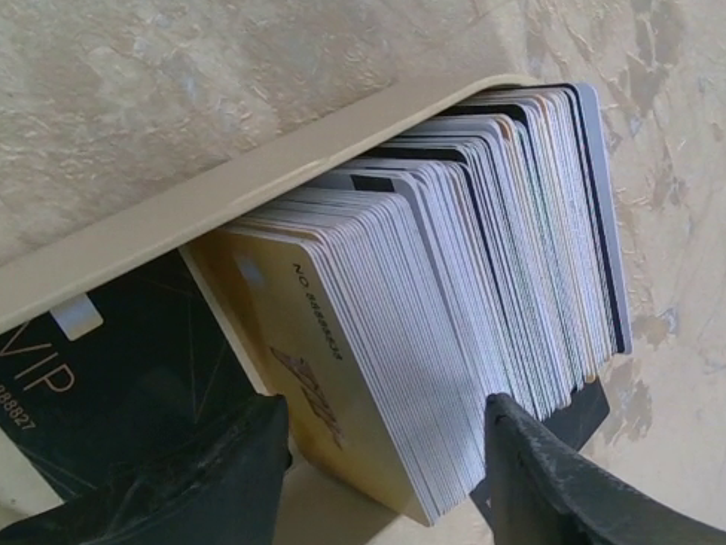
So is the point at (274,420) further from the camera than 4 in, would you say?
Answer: Yes.
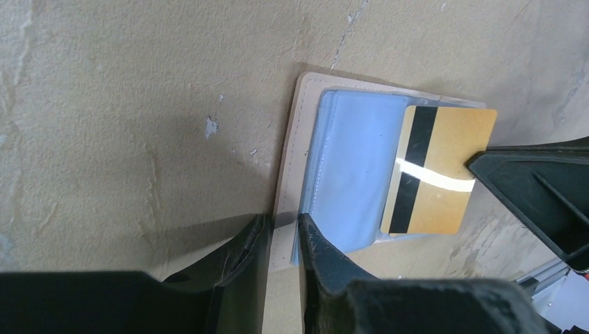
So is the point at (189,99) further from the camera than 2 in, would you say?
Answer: Yes.
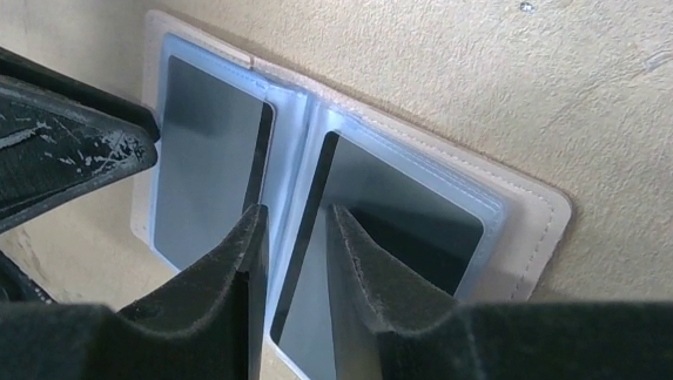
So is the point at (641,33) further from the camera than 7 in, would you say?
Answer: No.
